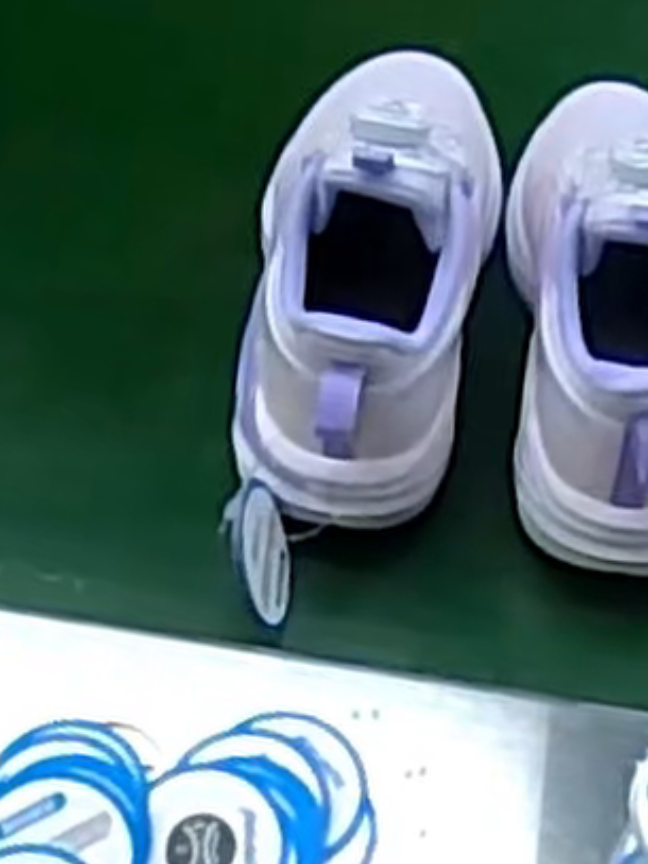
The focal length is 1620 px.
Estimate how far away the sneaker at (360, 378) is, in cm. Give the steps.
Edges: (412, 51), (316, 525)
Physical span across the line of sight ≈ 17.6 cm
Apparent span = √((412 − 316)² + (525 − 51)²) = 484 px
Depth = focal length × physical span / apparent span = 1620 × 17.6 / 484 = 58.9 cm
